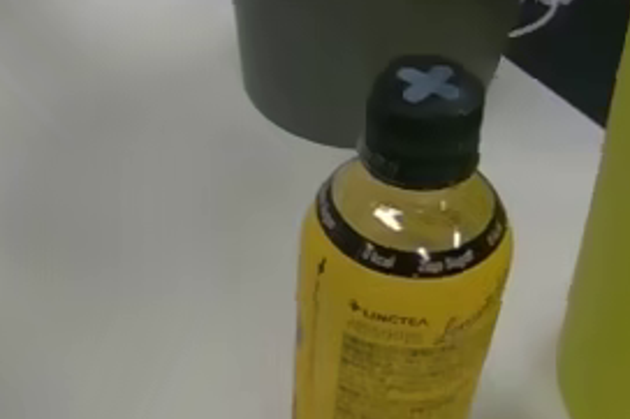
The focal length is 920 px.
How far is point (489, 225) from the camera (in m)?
0.252
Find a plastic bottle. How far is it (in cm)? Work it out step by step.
Position in the image: (401, 272)
Edges: (300, 299), (497, 308)
Span in pixels = √((497 - 300)² + (308 - 299)²) = 197 px
Actual span ≈ 5.8 cm
Depth = focal length × actual span / span in pixels = 920 × 5.8 / 197 = 27.1 cm
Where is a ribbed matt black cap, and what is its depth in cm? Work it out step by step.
Position in the image: (413, 123)
Edges: (415, 185), (428, 56)
Span in pixels = √((428 - 415)² + (185 - 56)²) = 130 px
Actual span ≈ 3.4 cm
Depth = focal length × actual span / span in pixels = 920 × 3.4 / 130 = 24.1 cm
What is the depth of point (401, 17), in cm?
46.3
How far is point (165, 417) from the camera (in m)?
0.423
